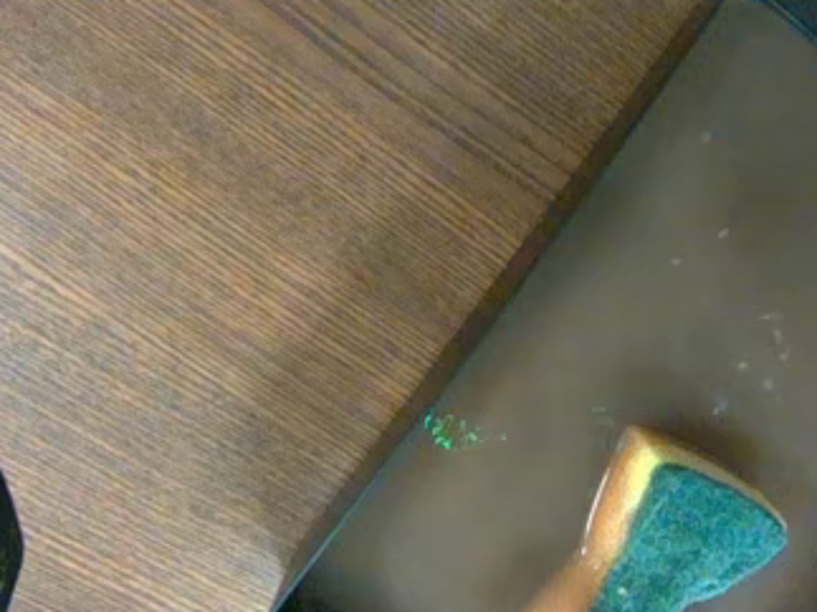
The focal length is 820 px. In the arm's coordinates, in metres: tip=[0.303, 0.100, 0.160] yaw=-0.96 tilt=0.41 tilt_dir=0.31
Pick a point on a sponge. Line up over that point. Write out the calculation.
Sponge: pixel (658, 565)
Spot straight below the gripper: (357, 287)
Gap right in the image ~ 0.092 m
Gap up in the image ~ -0.084 m
Image right, in the arm's axes = (cos(yaw), sin(yaw)) = (cos(-0.96), sin(-0.96)) = (0.574, -0.819)
Image up, in the arm's axes = (-sin(yaw), cos(yaw)) = (0.819, 0.574)
Move = gap right * image right + gap up * image up = 0.092 * (0.574, -0.819) + (-0.084) * (0.819, 0.574) = (-0.016, -0.124) m
Goal = tip + move = (0.303, 0.100) + (-0.016, -0.124) = (0.287, -0.024) m
Length of the move = sqrt((-0.016)**2 + (-0.124)**2) = 0.125 m
Lined up before moving (within 0.02 m)? 0.125 >= 0.02, so no
